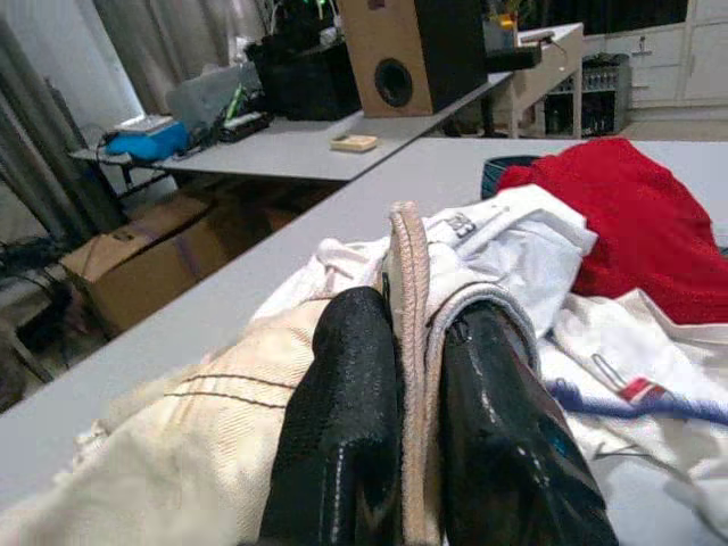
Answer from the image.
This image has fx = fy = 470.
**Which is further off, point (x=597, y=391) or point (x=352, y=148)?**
point (x=352, y=148)

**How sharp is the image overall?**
Somewhat soft and grainy

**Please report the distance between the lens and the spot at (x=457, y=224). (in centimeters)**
40.9 cm

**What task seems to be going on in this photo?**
A gripper seems to be picking up or sorting pieces of cloth on a table.

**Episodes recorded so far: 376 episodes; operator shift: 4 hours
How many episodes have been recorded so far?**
So far, 376 episodes have been recorded.

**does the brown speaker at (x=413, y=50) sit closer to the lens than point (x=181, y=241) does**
yep

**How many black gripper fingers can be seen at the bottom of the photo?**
Two

